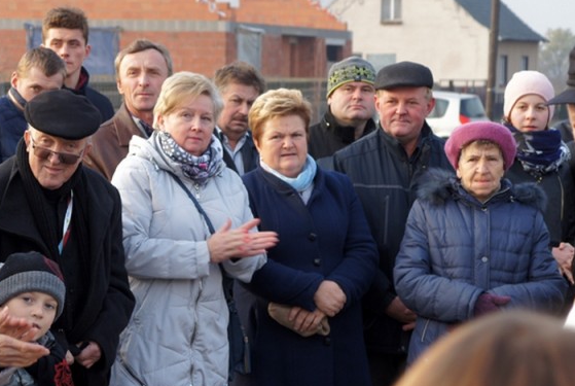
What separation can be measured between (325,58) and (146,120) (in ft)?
127

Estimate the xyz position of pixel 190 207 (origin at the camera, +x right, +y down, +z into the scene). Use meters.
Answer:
(-0.44, 0.07, 5.50)

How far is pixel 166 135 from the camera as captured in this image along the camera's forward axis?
217 inches

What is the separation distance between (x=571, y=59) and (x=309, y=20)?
41.5 meters

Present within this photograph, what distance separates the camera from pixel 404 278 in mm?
5641

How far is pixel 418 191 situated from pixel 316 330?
2.66 ft

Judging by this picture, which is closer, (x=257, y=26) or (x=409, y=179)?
(x=409, y=179)

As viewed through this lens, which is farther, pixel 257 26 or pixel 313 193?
pixel 257 26

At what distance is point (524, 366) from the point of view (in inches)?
50.1

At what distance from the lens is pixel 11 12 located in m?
38.0

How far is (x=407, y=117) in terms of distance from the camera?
6227 mm

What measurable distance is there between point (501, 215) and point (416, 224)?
1.28ft

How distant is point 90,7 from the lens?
125 feet

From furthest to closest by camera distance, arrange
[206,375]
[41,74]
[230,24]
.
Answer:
[230,24] > [41,74] > [206,375]

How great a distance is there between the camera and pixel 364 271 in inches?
227

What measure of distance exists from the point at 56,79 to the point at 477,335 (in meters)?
5.26

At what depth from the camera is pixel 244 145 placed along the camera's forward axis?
711 centimetres

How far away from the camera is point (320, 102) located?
3346cm

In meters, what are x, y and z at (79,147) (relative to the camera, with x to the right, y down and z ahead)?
(-0.84, -0.18, 4.89)

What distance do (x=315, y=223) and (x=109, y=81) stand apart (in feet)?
63.9

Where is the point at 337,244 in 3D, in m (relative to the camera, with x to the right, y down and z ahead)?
(0.24, 0.24, 5.81)

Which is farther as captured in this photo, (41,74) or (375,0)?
(375,0)

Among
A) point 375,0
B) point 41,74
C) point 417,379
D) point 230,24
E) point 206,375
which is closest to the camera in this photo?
point 417,379
